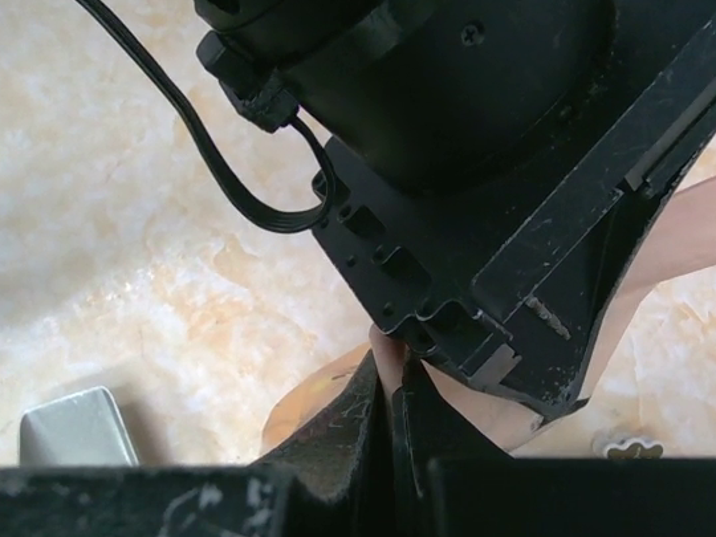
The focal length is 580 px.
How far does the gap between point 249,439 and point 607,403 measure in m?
0.25

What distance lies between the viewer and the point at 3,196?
0.44 meters

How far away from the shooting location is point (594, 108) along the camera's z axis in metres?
0.09

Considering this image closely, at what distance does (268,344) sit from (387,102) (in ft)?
1.10

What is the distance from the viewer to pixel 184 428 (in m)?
0.39

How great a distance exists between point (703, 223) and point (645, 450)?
27.0cm

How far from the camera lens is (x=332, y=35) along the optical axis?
8.1cm

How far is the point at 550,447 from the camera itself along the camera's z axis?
15.31 inches

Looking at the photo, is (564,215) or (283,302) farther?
(283,302)

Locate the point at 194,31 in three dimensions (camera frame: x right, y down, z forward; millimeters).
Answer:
(-129, -189, 473)

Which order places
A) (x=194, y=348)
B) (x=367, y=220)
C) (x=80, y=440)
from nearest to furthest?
(x=367, y=220) < (x=80, y=440) < (x=194, y=348)

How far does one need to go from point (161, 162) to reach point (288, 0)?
39.2 cm

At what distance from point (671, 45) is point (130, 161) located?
41.9 centimetres

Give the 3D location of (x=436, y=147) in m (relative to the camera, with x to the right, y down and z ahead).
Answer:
(0.013, -0.020, 0.096)

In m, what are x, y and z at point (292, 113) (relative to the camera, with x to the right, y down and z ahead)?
(-0.011, -0.026, 0.098)

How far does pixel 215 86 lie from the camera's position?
460 millimetres

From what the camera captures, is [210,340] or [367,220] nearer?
[367,220]

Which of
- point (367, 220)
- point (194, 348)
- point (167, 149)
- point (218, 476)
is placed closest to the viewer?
point (218, 476)

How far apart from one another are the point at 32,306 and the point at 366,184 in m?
0.37

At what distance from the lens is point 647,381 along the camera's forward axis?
40.1 centimetres

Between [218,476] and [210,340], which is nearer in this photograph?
[218,476]

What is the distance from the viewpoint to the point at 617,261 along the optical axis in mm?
127

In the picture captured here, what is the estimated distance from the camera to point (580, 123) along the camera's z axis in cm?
9.3
